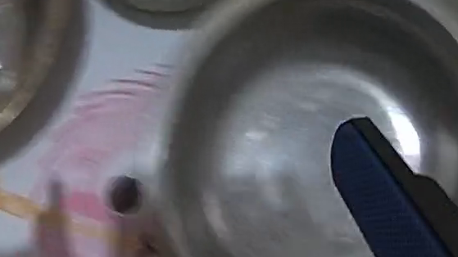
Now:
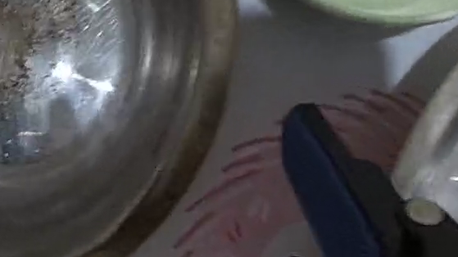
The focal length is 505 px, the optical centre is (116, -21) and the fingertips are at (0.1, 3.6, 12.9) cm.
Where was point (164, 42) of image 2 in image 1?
[35, 32]
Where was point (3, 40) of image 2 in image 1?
out of view
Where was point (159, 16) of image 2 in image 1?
[33, 16]
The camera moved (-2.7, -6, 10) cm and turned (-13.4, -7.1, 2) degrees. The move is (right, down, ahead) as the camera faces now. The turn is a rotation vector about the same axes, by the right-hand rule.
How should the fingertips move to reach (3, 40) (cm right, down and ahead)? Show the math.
Same point in image 1: out of view, so can't triangulate
Depth by eye ≈ 20.1 cm
Right of the camera = (x − centre x) × depth / focal length = (3 − 116) × 20.1 / 505 = -4.5 cm
Down from the camera = (y − centre y) × depth / focal length = (40 − (-21)) × 20.1 / 505 = 2.4 cm
Offset = (right, down, depth) − fingertips = (-4.5, 2.4, 20.1) − (0.1, 3.6, 12.9) = (-4.6, -1.2, 7.2) cm
Between the fingers? no
